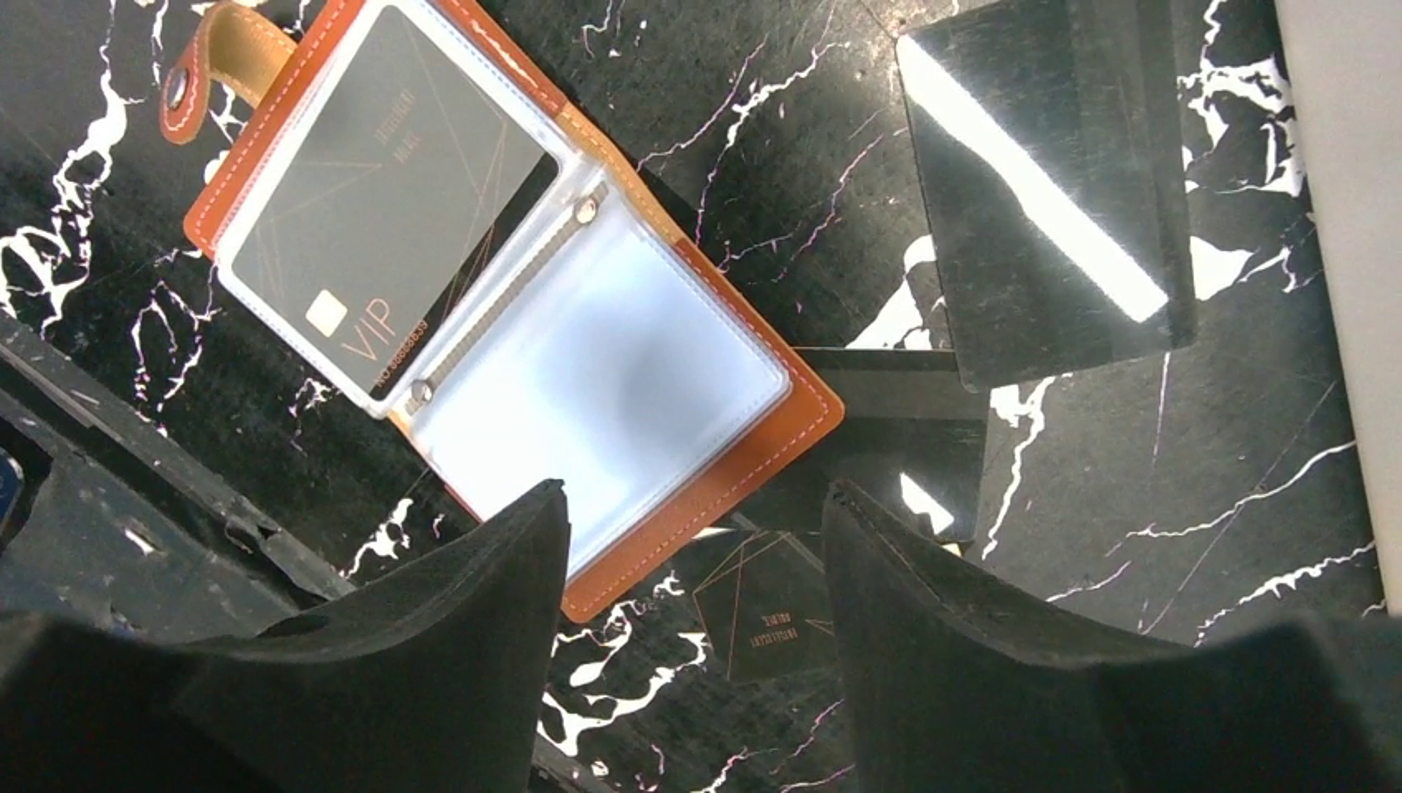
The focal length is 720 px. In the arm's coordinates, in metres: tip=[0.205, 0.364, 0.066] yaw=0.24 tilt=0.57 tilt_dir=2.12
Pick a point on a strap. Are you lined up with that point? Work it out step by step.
Strap: at (240, 48)
Where the gripper would land: (718, 437)
Offset right in the picture ≈ -0.119 m
Offset up in the picture ≈ 0.092 m
Picture right, in the arm's axes = (cos(yaw), sin(yaw)) = (cos(0.24), sin(0.24)) = (0.971, 0.238)
Picture up, in the arm's axes = (-sin(yaw), cos(yaw)) = (-0.238, 0.971)
Move = offset right × picture right + offset up × picture up = -0.119 × (0.971, 0.238) + 0.092 × (-0.238, 0.971) = (-0.137, 0.061) m
New position = tip + move = (0.205, 0.364) + (-0.137, 0.061) = (0.068, 0.425) m
Length of the move = √((-0.137)² + 0.061²) = 0.150 m
Lined up (within 0.02 m)? 0.150 ≥ 0.02, so no
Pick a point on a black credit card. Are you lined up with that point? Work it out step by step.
Black credit card: at (415, 180)
Where the gripper would land: (718, 437)
Offset right in the picture ≈ -0.075 m
Offset up in the picture ≈ 0.061 m
Picture right, in the arm's axes = (cos(yaw), sin(yaw)) = (cos(0.24), sin(0.24)) = (0.971, 0.238)
Picture up, in the arm's axes = (-sin(yaw), cos(yaw)) = (-0.238, 0.971)
Move = offset right × picture right + offset up × picture up = -0.075 × (0.971, 0.238) + 0.061 × (-0.238, 0.971) = (-0.087, 0.041) m
New position = tip + move = (0.205, 0.364) + (-0.087, 0.041) = (0.118, 0.405) m
Length of the move = √((-0.087)² + 0.041²) = 0.096 m
Lined up (within 0.02 m)? 0.096 ≥ 0.02, so no
